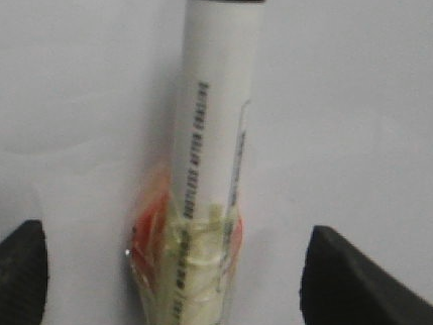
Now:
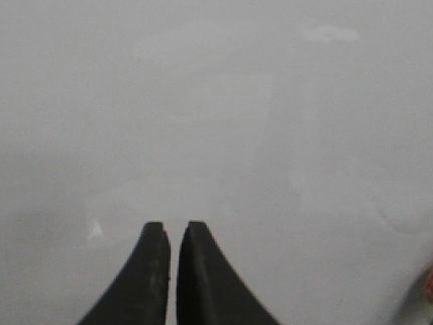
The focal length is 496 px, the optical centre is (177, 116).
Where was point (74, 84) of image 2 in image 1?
out of view
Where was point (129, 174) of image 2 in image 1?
out of view
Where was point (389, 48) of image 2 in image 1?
out of view
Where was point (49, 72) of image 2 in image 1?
out of view
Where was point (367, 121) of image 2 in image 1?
out of view
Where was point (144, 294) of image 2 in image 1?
on the gripper
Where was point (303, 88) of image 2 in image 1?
out of view
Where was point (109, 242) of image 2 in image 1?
out of view
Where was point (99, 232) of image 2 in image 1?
out of view
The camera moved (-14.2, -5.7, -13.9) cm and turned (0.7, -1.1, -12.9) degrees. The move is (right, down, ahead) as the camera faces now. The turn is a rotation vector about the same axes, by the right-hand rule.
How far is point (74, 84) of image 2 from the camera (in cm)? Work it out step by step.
In image 1: out of view, so can't triangulate
Depth by eye ~ 18.6 cm
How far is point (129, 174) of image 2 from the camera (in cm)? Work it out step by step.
In image 1: out of view, so can't triangulate
Depth by eye ~ 20.6 cm
